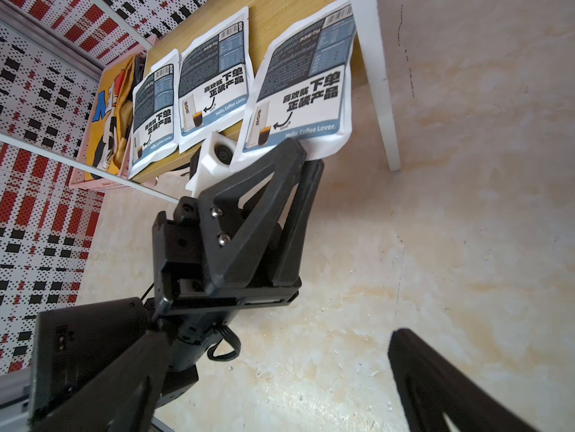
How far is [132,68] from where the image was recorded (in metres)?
0.550

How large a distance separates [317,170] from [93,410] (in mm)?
130

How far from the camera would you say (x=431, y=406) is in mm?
82

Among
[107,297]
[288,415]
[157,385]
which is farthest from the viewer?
[107,297]

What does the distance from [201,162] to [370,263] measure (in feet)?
0.714

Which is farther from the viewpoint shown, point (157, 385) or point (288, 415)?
point (288, 415)

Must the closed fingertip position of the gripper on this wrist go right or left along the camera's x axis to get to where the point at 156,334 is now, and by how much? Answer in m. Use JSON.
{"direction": "left", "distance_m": 0.048}

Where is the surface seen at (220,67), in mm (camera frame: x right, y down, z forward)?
(-70, -144, 245)

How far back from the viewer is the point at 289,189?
135mm

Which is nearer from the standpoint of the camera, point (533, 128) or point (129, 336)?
point (129, 336)

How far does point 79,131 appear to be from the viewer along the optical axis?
662mm

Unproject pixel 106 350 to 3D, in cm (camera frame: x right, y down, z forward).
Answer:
(-11.8, 8.1, 15.2)

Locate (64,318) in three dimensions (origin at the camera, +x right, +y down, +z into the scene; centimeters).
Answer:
(-13.9, 6.0, 14.4)

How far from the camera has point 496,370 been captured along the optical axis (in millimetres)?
227

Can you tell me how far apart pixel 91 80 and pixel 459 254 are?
3.173ft

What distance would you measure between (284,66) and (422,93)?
21.9 cm

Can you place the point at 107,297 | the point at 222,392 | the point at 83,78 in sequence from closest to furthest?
the point at 222,392 < the point at 107,297 < the point at 83,78

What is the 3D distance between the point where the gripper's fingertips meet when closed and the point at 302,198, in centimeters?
8.0

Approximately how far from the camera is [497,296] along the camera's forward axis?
0.238 m

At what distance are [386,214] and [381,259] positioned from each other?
0.164ft

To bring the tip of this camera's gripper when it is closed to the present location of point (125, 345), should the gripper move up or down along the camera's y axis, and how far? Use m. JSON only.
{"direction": "down", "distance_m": 0.033}

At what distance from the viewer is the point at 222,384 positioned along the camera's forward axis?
35.0 centimetres

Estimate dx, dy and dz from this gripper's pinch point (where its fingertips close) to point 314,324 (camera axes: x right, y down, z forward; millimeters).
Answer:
(39, 78, 212)

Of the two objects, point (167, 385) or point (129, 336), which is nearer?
point (129, 336)

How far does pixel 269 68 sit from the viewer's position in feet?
0.644

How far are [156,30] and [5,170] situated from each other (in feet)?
1.565

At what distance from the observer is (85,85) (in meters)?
0.673
